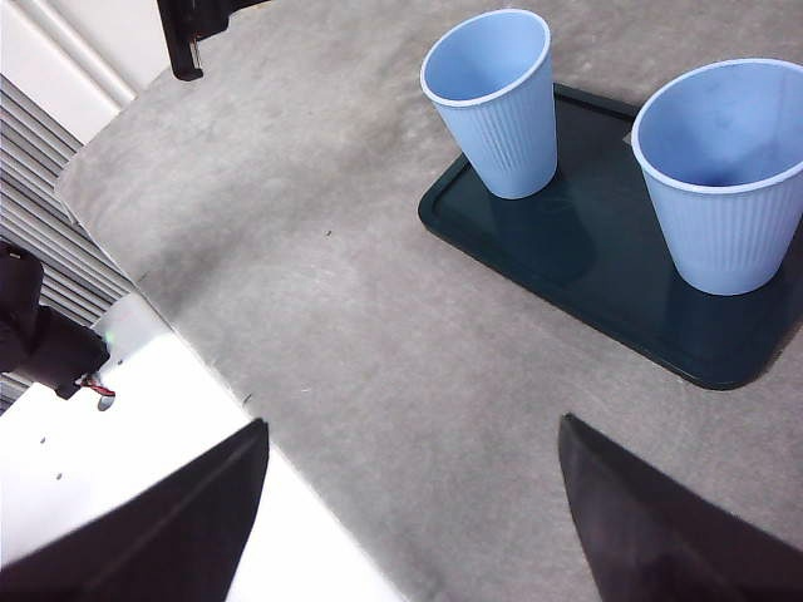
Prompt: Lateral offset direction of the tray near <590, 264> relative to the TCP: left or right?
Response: Right

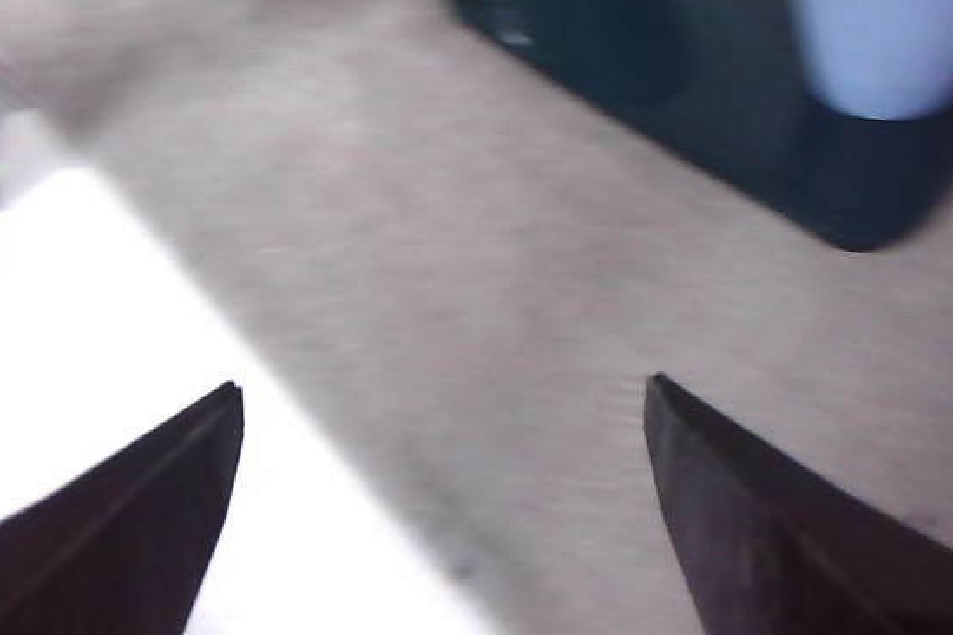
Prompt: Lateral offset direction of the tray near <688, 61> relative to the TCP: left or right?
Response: Right

